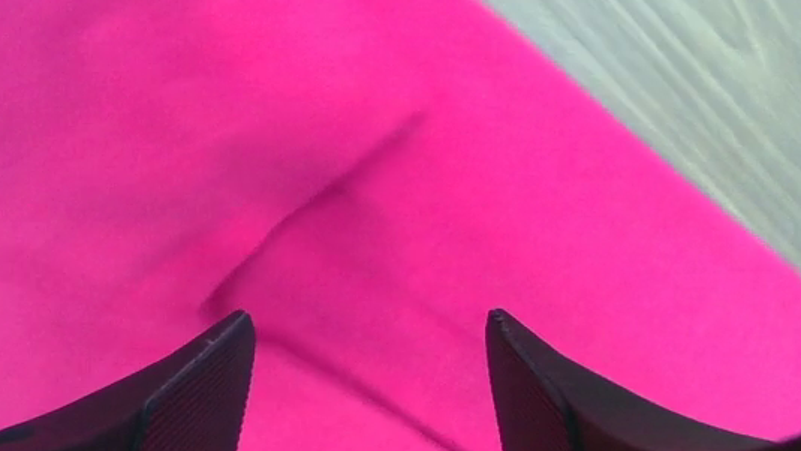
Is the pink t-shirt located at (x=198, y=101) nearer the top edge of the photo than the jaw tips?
yes
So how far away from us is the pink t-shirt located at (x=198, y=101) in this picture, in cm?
17.4cm
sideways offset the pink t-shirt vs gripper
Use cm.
5.1cm to the left
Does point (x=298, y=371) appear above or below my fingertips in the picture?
below
